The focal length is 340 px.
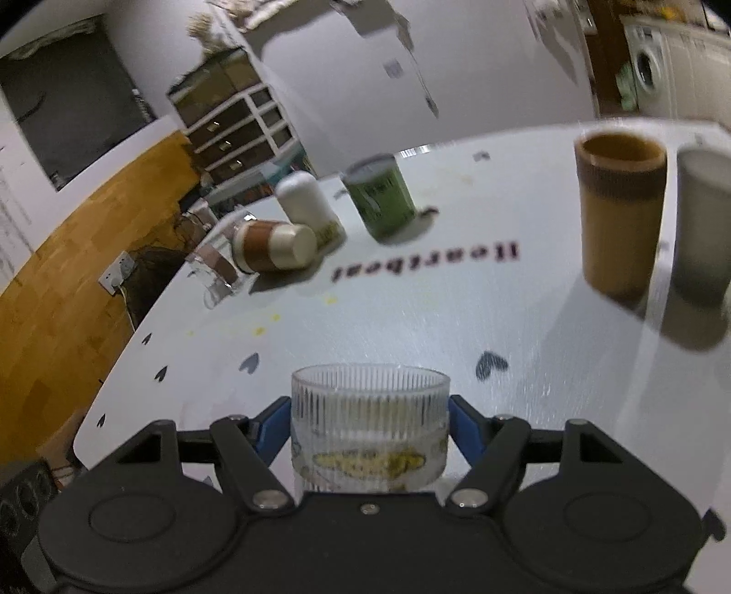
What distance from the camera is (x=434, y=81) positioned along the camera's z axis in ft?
2.98

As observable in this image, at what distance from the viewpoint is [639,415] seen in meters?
0.16

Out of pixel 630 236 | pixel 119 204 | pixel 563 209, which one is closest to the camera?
pixel 630 236

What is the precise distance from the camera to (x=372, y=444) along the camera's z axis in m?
0.11

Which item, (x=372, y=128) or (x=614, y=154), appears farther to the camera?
(x=372, y=128)

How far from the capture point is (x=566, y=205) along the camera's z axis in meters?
0.32

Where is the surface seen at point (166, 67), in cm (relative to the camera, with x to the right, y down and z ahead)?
(-88.7, -106.9, 95.4)

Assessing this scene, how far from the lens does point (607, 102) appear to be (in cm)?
200.8

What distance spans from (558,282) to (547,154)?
0.27 metres

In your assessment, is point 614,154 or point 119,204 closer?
point 614,154

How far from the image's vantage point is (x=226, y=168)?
43.20 inches

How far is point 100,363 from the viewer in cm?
88.8

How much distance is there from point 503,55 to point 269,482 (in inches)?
46.77

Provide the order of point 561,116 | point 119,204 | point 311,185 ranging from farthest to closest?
point 119,204, point 561,116, point 311,185

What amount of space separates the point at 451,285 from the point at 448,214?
0.12 meters

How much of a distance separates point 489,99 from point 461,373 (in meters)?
1.06

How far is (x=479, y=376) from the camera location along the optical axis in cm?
23.3

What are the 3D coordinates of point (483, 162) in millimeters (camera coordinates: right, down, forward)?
(165, -229, 451)

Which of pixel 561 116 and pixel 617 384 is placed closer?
pixel 617 384

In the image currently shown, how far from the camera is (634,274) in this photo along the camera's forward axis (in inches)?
7.77

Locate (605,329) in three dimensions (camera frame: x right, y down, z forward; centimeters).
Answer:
(17.2, 0.9, 20.9)

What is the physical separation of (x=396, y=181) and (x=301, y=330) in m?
0.20

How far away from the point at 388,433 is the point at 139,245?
4.411ft
